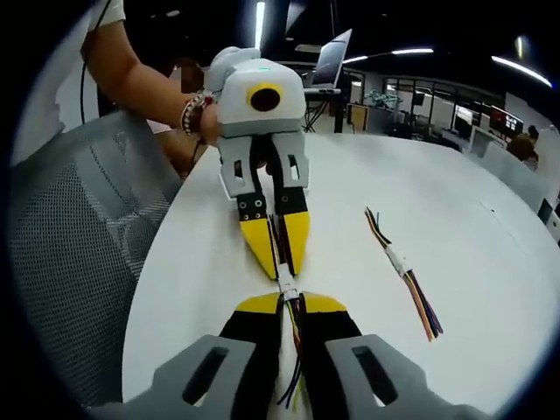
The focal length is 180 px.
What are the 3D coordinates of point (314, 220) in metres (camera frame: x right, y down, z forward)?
(0.032, 0.008, 0.202)

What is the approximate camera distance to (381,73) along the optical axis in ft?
12.42

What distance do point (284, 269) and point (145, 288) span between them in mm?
130

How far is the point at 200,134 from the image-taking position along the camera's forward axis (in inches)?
7.65

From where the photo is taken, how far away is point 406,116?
353.3cm

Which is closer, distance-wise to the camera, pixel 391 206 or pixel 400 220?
pixel 400 220

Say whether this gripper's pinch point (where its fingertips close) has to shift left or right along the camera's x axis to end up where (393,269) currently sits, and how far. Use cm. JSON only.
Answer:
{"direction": "right", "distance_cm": 8.5}

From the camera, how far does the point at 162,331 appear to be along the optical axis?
0.10 m

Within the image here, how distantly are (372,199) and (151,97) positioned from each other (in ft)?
1.17

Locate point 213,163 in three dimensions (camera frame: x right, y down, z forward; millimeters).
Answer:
(-152, -105, 359)

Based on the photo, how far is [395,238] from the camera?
6.76 inches

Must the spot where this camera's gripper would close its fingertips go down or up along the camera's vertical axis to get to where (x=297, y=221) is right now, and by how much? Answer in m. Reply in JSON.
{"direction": "up", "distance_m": 0.049}

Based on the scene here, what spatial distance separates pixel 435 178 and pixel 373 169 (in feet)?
0.55

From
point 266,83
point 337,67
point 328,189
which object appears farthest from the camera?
point 337,67

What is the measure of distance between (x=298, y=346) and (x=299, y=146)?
0.16m

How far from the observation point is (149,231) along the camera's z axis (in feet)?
0.68

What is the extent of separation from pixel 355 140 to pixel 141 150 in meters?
0.55

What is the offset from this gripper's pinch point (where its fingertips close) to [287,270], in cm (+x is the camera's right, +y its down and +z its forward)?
(-1.0, -1.1, 0.9)

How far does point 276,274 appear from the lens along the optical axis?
0.436 ft

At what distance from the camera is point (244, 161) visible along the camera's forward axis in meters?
0.15

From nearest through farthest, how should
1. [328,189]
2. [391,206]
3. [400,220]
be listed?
[400,220] < [391,206] < [328,189]

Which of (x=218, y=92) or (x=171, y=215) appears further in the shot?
(x=171, y=215)

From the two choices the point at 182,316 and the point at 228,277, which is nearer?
the point at 182,316

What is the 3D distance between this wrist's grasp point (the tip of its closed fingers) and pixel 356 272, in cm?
5.1

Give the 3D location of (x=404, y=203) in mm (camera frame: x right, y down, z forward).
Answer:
(171, -14, 227)

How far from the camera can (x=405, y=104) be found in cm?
357.2

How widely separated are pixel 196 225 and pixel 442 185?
443 millimetres
